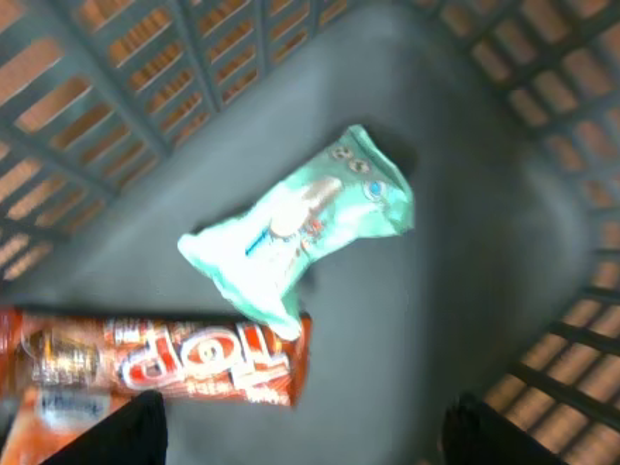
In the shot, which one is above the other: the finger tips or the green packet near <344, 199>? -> The green packet near <344, 199>
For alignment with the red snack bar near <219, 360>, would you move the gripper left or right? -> left
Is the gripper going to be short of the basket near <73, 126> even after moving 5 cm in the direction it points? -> Yes
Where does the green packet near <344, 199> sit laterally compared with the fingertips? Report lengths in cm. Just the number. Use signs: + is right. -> 2.1
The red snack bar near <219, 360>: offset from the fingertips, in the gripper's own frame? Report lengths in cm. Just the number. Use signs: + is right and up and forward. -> -4.7, -9.2, 13.1
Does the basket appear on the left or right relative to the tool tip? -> left
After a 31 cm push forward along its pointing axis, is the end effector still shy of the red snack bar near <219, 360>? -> No
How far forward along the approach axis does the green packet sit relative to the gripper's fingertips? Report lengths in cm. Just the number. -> 15.6
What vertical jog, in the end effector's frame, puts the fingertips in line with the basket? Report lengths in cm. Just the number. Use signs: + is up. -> 4.0
